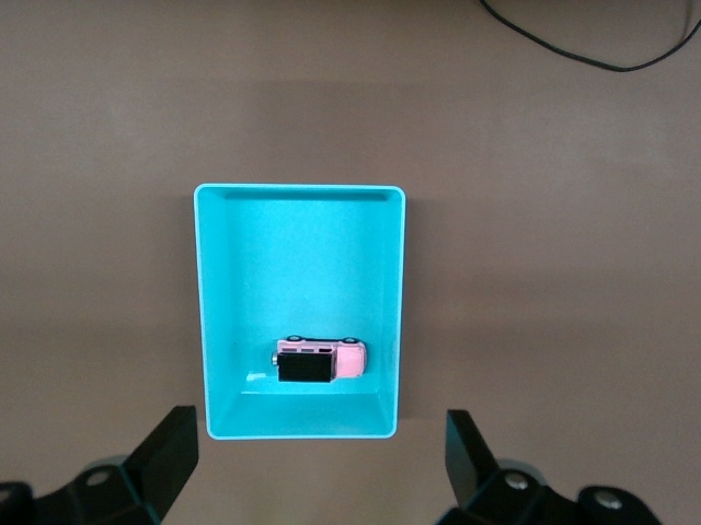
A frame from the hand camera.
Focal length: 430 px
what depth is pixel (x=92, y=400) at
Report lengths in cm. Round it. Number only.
61
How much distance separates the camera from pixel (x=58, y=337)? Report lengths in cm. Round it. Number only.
59
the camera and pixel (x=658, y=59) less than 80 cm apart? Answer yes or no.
yes
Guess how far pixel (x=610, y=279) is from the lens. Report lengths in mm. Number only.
601
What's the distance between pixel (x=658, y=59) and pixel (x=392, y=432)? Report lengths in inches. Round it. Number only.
23
